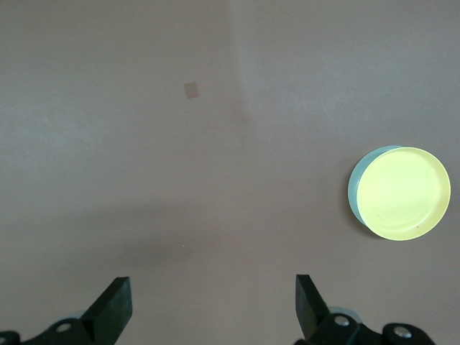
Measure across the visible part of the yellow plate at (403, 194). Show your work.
Physical size ≈ 18.4 cm
Edge pixels: (403, 147), (403, 239)
Size in the image = 239 - 147 = 92 px
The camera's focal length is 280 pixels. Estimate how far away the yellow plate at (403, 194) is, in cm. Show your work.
Distance = focal length * physical size / size in the image = 280 * 18.4 / 92 = 56.0 cm
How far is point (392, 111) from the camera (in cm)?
55.6
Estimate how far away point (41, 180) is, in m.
0.566
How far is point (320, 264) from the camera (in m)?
0.589
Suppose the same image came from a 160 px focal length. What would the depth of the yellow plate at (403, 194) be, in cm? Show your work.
Distance = focal length * physical size / size in the image = 160 * 18.4 / 92 = 32.0 cm
